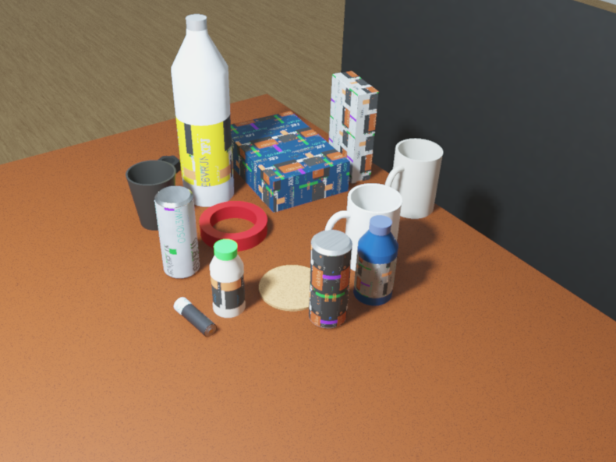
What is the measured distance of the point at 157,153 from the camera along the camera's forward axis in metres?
1.271

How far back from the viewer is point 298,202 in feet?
3.709

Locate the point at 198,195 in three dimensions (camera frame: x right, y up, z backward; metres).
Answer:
(-0.187, 0.061, -1.115)

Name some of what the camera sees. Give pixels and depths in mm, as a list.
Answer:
- can [330,278]: 837 mm
- bottle [203,116]: 1027 mm
- cup [148,192]: 1011 mm
- battery [195,317]: 877 mm

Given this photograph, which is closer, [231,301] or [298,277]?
[231,301]

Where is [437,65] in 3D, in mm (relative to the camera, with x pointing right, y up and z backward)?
(268, 341, -1348)

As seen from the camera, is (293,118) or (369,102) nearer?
(369,102)

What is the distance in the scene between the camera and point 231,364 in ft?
2.748

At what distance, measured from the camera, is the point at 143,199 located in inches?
40.22

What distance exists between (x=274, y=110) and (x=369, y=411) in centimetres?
82.7

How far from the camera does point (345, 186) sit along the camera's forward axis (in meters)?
1.168

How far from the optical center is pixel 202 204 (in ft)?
3.688

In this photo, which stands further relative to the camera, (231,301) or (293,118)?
(293,118)

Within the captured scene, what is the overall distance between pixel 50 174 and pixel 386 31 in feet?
2.513

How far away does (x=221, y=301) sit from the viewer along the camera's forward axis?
2.923ft

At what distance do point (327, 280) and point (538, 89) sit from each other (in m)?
0.596

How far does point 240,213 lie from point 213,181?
2.81 inches

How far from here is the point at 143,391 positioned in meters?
0.798
